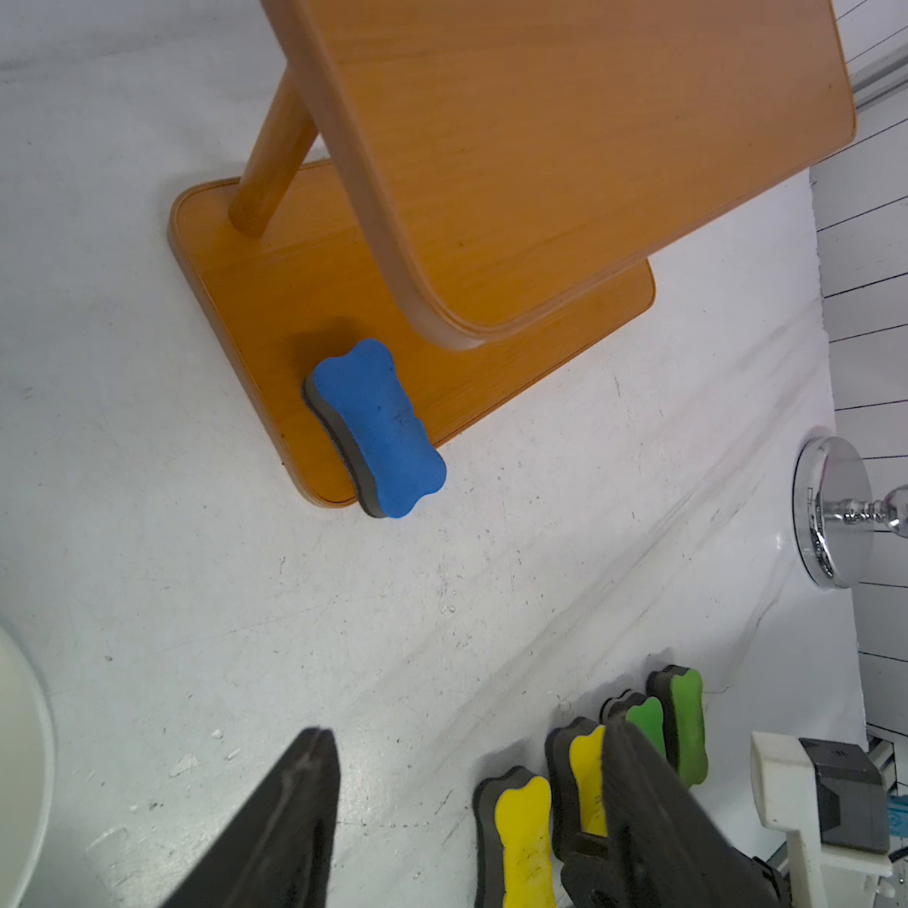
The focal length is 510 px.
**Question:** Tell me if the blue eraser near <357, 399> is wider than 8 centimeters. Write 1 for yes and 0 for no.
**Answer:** 0

